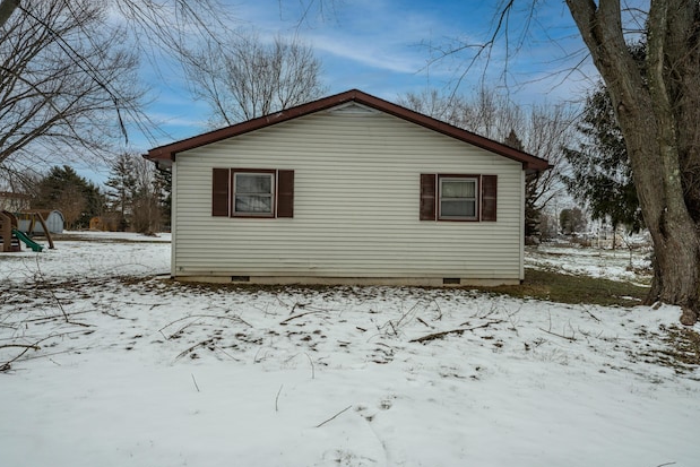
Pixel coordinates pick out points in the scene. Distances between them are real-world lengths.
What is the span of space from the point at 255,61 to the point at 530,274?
1791cm

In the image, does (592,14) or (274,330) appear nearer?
(274,330)

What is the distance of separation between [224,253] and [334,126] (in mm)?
3914

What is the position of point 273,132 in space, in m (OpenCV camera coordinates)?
(-1.78, -2.34, 8.41)

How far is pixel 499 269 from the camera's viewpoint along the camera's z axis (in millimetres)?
8668

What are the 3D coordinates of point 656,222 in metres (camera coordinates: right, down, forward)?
(5.03, -0.19, 5.91)

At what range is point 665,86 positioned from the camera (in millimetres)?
5815

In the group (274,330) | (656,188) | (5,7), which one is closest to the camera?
(5,7)

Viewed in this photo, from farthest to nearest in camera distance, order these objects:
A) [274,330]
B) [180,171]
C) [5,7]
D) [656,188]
1. [180,171]
2. [656,188]
3. [274,330]
4. [5,7]

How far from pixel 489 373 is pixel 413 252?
5.26m

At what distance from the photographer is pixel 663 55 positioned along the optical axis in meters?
5.90

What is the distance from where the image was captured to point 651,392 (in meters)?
3.16

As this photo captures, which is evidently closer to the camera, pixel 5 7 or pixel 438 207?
pixel 5 7

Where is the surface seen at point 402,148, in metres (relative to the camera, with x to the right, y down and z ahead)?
(1.23, -2.01, 8.56)

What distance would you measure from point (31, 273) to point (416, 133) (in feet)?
33.6

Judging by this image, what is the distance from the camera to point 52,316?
501cm

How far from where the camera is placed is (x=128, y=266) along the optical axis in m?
11.2

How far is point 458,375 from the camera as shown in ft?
11.0

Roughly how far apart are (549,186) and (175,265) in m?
23.1

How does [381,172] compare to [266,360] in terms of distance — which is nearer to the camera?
[266,360]

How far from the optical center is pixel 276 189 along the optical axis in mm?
8394

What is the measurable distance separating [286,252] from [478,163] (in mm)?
5032

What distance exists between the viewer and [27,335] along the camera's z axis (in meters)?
4.17
